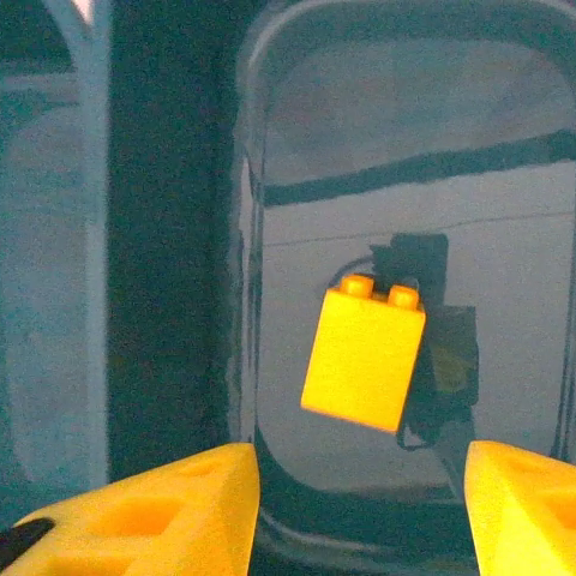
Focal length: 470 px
Distance, please: fingertips to the tub at pixel x=289, y=300. [millimeters] Leave out the unit.
Answer: 98
Would you say the yellow-orange brick at pixel x=365, y=357 is less than 30 mm from the gripper's fingertips? Write 1 for yes and 0 for no.
Answer: 0
